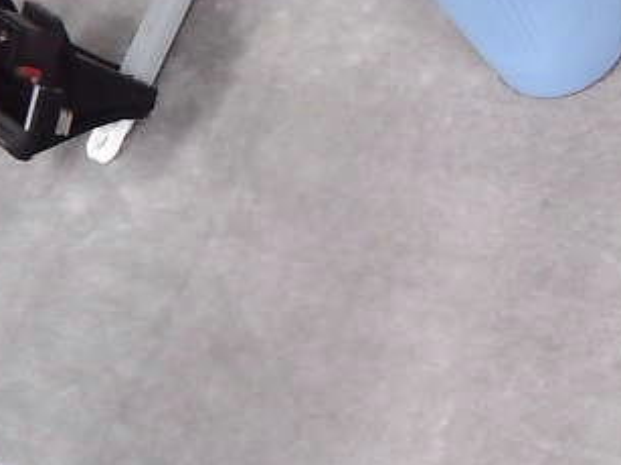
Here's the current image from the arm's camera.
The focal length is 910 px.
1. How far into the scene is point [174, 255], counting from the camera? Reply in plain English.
42.0 centimeters or so.
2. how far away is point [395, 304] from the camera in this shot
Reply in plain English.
That's 35.7 centimeters.
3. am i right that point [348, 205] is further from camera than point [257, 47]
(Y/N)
N.
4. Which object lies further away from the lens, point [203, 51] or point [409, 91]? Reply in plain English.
The farther one is point [203, 51].
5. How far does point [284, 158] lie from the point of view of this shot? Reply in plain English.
It's about 41.3 centimeters away.
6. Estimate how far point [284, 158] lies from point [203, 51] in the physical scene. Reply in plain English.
I'd say 8.4 centimeters.
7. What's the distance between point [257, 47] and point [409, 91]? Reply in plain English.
Roughly 8.9 centimeters.
